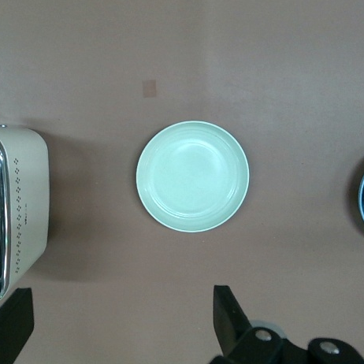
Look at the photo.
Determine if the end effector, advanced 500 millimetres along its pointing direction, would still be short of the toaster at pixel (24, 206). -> No.
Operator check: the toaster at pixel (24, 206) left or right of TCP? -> left
